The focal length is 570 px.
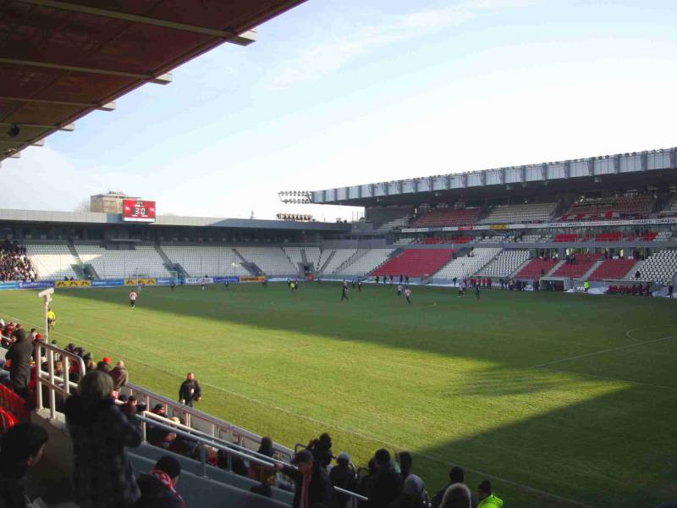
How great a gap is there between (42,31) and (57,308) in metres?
33.5

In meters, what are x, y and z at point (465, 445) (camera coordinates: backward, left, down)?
(-11.23, -2.49, 3.75)

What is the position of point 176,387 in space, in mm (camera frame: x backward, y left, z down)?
(-15836, 4467, 3673)

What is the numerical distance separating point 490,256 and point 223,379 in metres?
51.5

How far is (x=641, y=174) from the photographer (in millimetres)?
52688

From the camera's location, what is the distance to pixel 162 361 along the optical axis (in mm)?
19438

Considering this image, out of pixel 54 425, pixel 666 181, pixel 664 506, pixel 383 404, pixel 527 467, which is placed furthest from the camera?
pixel 666 181

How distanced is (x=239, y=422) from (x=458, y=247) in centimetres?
5865

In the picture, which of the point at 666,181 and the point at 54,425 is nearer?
the point at 54,425

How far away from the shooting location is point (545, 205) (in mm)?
66312

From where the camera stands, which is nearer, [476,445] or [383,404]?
[476,445]

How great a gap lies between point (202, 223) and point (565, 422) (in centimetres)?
6145

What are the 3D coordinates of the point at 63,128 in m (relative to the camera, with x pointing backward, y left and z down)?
(-10.84, 5.20, -2.37)

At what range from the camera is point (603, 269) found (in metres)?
53.2

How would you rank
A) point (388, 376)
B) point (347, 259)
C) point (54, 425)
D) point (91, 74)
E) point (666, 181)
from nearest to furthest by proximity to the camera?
point (54, 425), point (91, 74), point (388, 376), point (666, 181), point (347, 259)

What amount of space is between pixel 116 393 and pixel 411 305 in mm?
32376

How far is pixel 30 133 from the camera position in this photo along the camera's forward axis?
37.1ft

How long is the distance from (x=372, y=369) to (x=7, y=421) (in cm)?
1313

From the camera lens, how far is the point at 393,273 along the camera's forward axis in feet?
225

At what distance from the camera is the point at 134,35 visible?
6.67m

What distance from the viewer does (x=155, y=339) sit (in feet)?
78.7

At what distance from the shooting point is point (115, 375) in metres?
6.36

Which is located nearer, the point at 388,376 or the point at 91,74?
the point at 91,74
